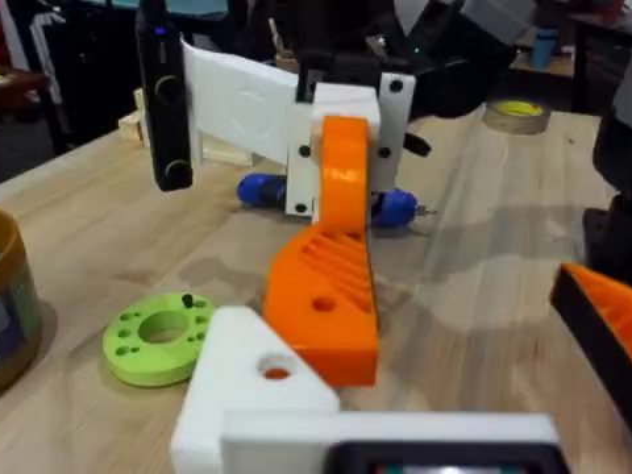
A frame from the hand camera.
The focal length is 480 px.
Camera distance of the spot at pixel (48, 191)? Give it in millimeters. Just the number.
613
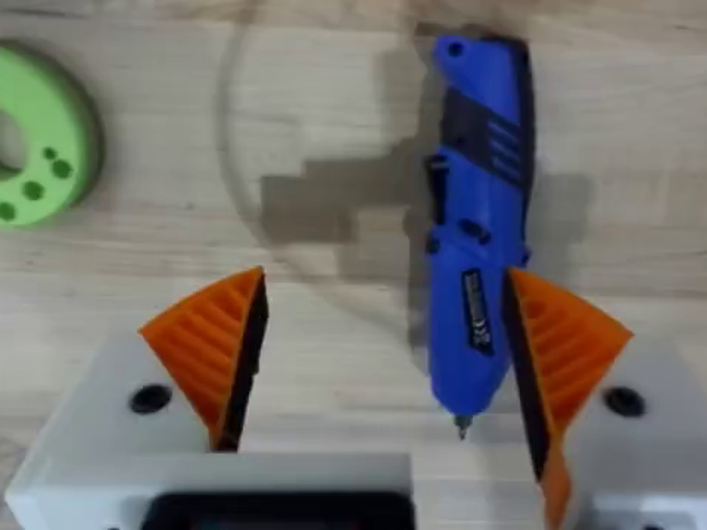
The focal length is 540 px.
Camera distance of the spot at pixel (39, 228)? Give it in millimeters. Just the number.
303
